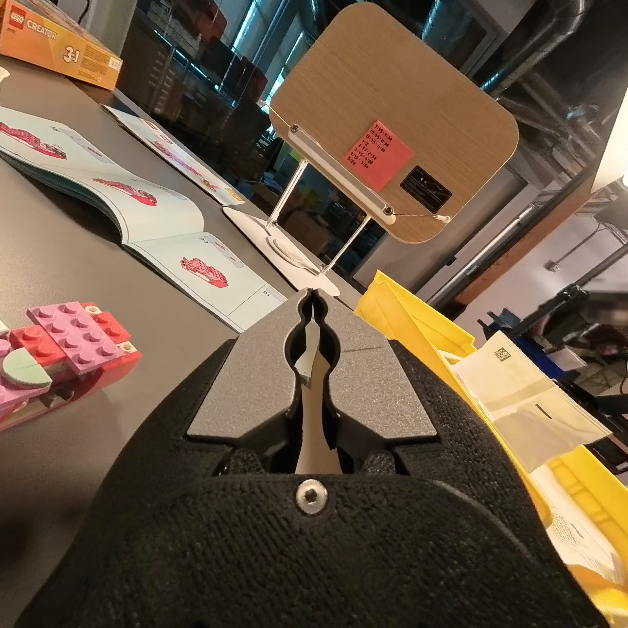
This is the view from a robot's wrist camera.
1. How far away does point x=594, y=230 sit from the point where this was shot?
3.94 meters
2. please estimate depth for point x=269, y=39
4.40 meters
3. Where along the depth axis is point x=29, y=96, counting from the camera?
0.30 meters
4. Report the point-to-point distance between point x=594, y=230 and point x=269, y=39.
5.98 meters
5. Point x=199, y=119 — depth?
3.53 meters
